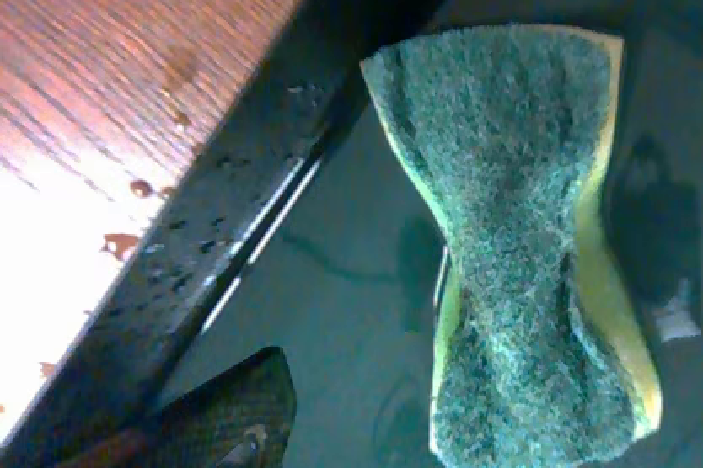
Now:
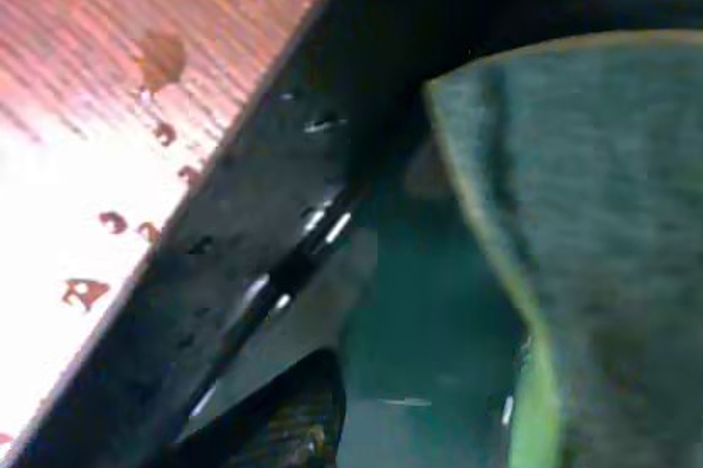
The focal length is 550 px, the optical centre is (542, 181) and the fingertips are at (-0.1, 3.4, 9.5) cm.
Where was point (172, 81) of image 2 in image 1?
[188, 82]
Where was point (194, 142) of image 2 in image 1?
[203, 125]
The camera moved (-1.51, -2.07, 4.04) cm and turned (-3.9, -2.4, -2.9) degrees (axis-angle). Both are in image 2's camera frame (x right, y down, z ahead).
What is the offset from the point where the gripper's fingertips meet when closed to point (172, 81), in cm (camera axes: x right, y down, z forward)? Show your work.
In image 1: (188, 82)
Lens distortion: small
Corrected for the turn = (188, 82) rotated by (3.9, 2.4, 2.9) degrees = (221, 29)
Shift in y = 29 - 81 = -52 px
Pixels from centre = 29 - 181 = -152 px
Depth = (focal length * move down - pixels from centre * move ahead) / shift = (550 * (-2.07) - (-152) * 4.04) / (-52) = (-1138.5 - (-614.08)) / (-52) = -524.42 / (-52) = 10.1 cm
Right of the camera = (x - centre x) * depth / focal length = (172 - 542) * 10.1 / 550 = -6.8 cm
Down from the camera = (y - centre y) * depth / focal length = (81 - 181) * 10.1 / 550 = -1.8 cm
From the fingertips = (right, down, depth) - fingertips = (-6.8, -1.8, 10.1) - (-0.1, 3.4, 9.5) = (-6.7, -5.2, 0.6) cm
If I closed now, would that point be between the fingertips? no
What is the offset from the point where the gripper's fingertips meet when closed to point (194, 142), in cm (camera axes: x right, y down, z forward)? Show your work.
In image 1: (203, 125)
Lens distortion: small
Corrected for the turn = (203, 125) rotated by (3.9, 2.4, 2.9) degrees = (235, 72)
Shift in y = 72 - 142 = -70 px
Pixels from centre = 72 - 181 = -109 px
Depth = (focal length * move down - pixels from centre * move ahead) / shift = (550 * (-2.07) - (-109) * 4.04) / (-70) = (-1138.5 - (-440.36)) / (-70) = -698.14 / (-70) = 10.0 cm
Right of the camera = (x - centre x) * depth / focal length = (194 - 542) * 10.0 / 550 = -6.3 cm
Down from the camera = (y - centre y) * depth / focal length = (142 - 181) * 10.0 / 550 = -0.7 cm
From the fingertips = (right, down, depth) - fingertips = (-6.3, -0.7, 10.0) - (-0.1, 3.4, 9.5) = (-6.2, -4.1, 0.5) cm
If I closed now, would that point be between the fingertips? no
